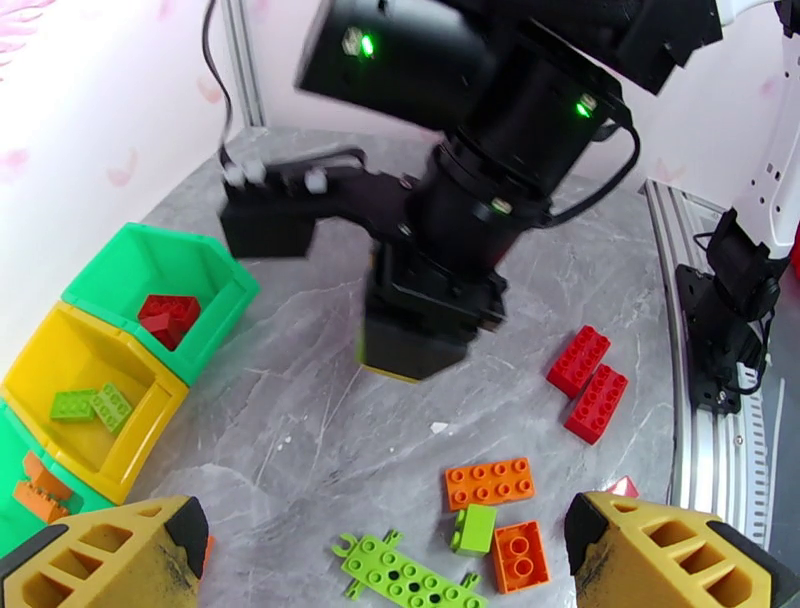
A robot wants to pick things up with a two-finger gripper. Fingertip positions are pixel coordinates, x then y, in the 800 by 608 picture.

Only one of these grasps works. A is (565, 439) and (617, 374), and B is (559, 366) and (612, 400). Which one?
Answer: A

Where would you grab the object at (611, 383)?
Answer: [[545, 357], [625, 409]]

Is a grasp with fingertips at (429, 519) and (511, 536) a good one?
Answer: Yes

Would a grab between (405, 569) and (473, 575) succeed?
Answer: No

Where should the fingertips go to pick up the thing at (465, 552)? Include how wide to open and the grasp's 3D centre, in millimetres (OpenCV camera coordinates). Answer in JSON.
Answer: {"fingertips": [[439, 571], [497, 494]], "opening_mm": 71, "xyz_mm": [57, 150, 258]}

